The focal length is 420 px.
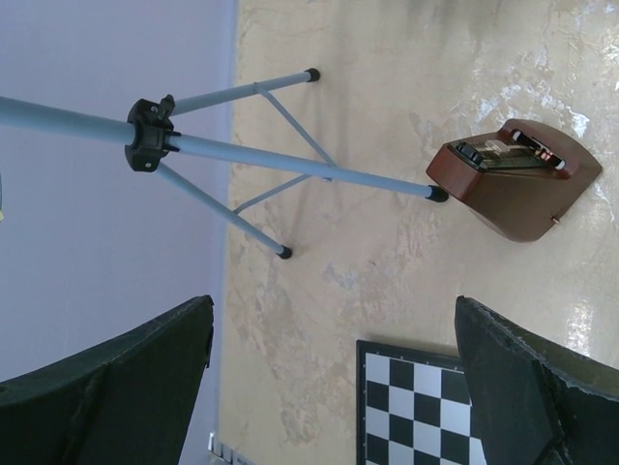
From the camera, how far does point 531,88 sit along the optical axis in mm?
423

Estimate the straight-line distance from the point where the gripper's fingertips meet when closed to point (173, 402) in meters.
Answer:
0.059

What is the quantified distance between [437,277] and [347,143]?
8.97 inches

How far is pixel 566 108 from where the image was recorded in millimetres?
400

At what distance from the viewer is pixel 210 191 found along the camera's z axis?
30.96 inches

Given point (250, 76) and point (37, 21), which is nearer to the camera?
point (37, 21)

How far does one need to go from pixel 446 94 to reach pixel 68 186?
0.540m

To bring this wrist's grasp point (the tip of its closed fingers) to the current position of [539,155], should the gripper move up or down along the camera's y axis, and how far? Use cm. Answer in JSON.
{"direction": "up", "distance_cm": 9.4}

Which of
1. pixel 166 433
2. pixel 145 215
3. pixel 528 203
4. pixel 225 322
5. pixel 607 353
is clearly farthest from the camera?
pixel 225 322

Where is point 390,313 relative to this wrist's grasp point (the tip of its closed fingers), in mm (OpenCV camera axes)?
(100, 82, 394)

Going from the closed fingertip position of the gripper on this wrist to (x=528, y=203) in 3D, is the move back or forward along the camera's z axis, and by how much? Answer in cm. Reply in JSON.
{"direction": "forward", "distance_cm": 18.9}

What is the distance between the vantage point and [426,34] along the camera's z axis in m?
0.508

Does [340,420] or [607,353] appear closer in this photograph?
[607,353]

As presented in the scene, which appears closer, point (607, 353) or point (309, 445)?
point (607, 353)

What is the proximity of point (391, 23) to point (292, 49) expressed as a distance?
18.2cm

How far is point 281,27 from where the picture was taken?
0.680 m

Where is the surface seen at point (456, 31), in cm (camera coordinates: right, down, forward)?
(17.6, -24.1, 48.1)

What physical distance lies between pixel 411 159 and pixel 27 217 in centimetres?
52.2

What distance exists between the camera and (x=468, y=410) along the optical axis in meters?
0.447

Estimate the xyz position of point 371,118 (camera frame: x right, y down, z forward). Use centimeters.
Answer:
(8.6, -15.5, 56.2)

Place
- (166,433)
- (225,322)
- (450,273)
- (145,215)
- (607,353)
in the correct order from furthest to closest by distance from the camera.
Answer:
(225,322)
(145,215)
(450,273)
(607,353)
(166,433)

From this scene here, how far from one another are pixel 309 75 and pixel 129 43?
11.61 inches

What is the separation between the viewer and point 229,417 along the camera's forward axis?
77.1cm

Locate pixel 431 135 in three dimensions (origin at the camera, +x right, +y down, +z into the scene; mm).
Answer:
(152, -120, 502)

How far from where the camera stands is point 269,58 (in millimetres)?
702

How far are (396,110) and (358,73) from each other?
88 millimetres

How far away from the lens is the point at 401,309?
1.740 ft
